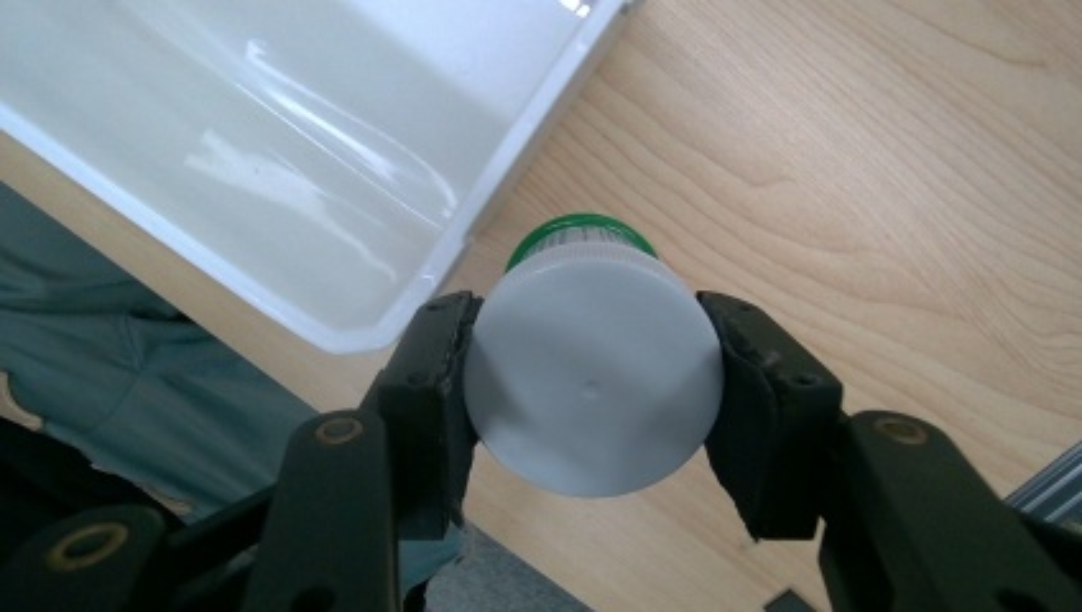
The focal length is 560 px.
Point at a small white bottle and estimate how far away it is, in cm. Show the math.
Location: (595, 381)
Edge pixels: (487, 298), (708, 431)
Span in the image = sqrt((708 - 487)**2 + (431 - 298)**2) = 258 px
Actual span ~ 4.0 cm
Depth = focal length * actual span / span in the image = 560 * 4.0 / 258 = 8.7 cm
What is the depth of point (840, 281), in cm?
26.5
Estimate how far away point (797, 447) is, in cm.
7.2
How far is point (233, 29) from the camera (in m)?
0.264
